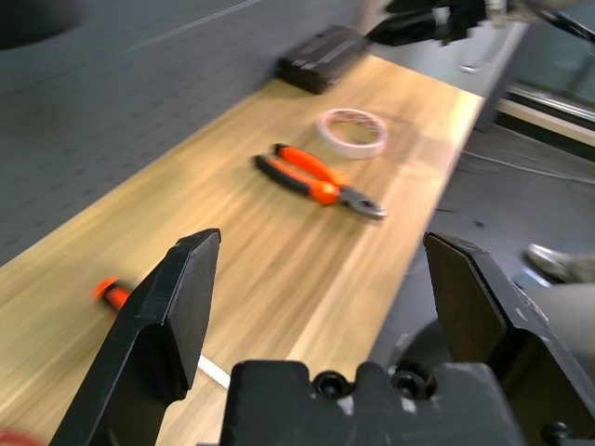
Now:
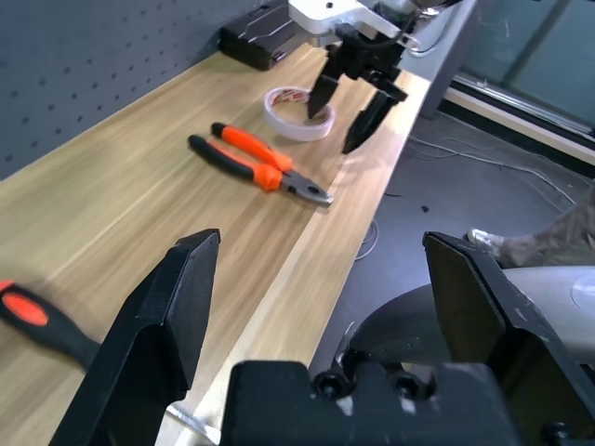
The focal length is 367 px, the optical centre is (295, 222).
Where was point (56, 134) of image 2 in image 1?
[143, 157]
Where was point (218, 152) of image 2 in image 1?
[278, 170]
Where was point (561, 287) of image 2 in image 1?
out of view
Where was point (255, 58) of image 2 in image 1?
[310, 83]
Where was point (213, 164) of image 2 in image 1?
[275, 181]
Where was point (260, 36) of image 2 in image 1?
[315, 63]
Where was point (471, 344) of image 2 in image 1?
on the gripper
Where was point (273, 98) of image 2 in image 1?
[329, 119]
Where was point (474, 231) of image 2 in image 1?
[535, 248]
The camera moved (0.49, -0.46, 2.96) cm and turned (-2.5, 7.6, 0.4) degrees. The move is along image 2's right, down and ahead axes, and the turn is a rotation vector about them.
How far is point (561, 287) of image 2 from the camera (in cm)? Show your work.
Same point in image 1: out of view, so can't triangulate
Depth ≈ 32.4 cm
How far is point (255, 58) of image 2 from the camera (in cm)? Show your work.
Same point in image 1: (310, 83)
Lens distortion: small
With the camera's turn undone = (310, 83) rotated by (2.5, -7.6, -0.4) degrees = (260, 64)
Parallax in y = 64 - 58 = 6 px, too small to triangulate
Depth ≈ 49.7 cm
